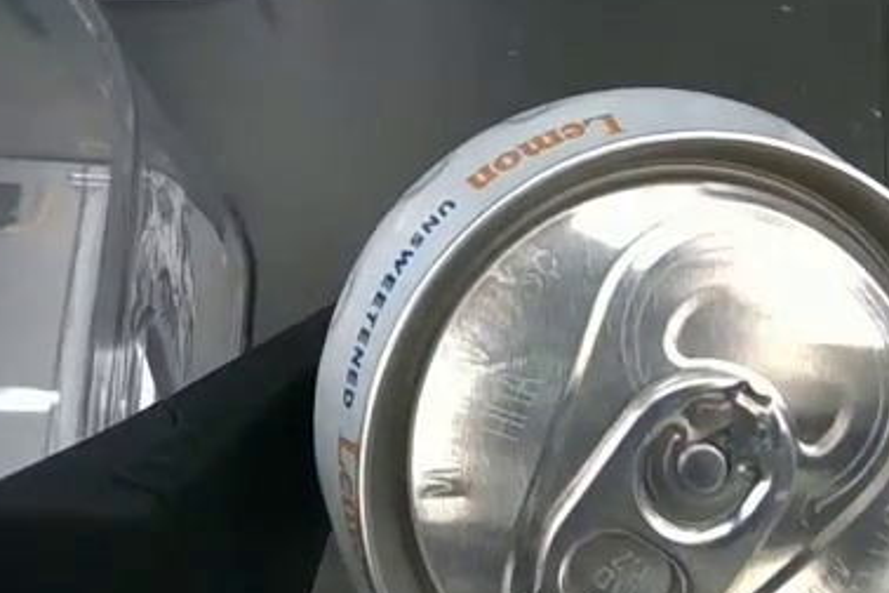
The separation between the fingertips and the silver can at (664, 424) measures 4.4 centimetres.
